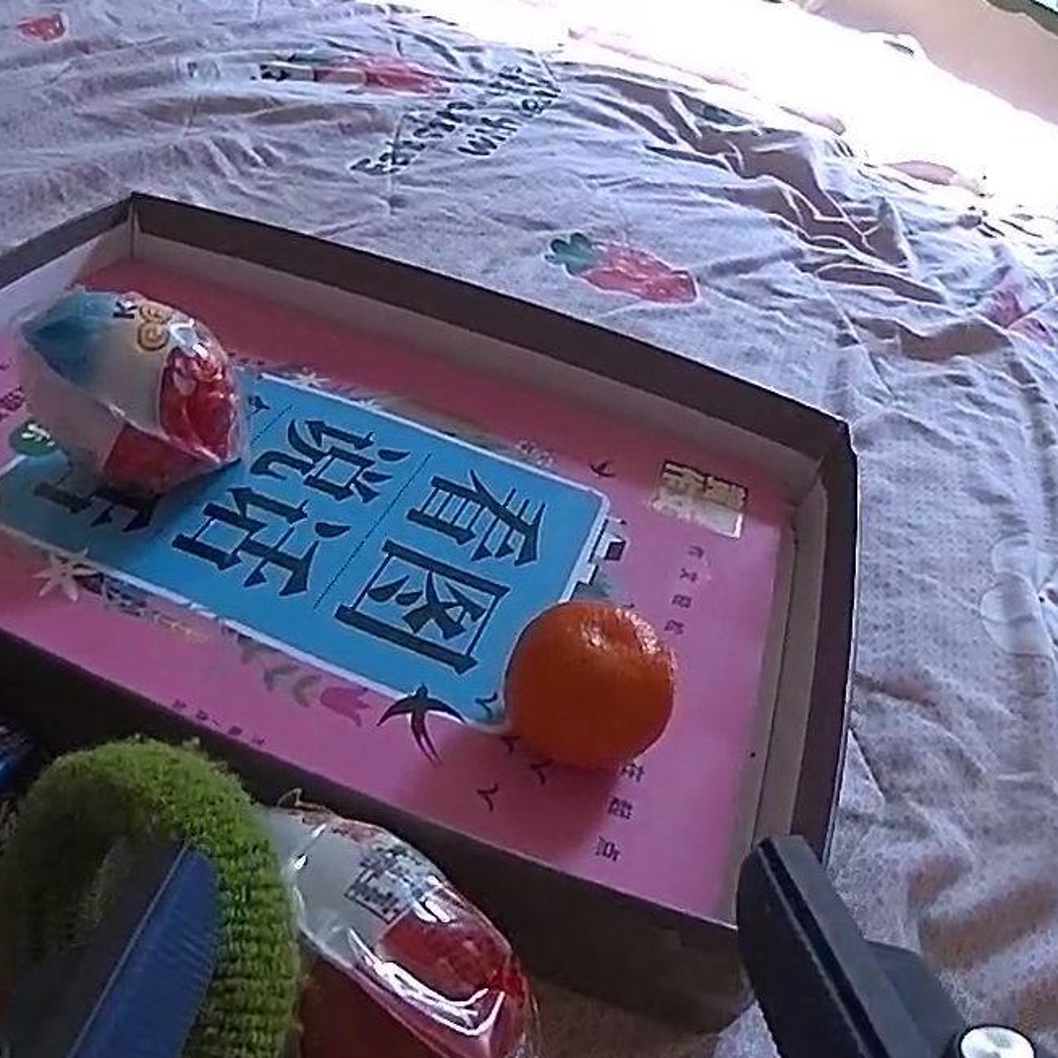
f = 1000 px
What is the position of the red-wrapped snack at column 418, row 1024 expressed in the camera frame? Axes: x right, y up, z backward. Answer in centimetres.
(-1.0, -6.2, -13.5)
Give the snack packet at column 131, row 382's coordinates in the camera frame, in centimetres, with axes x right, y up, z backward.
(-9.1, 5.6, -24.1)
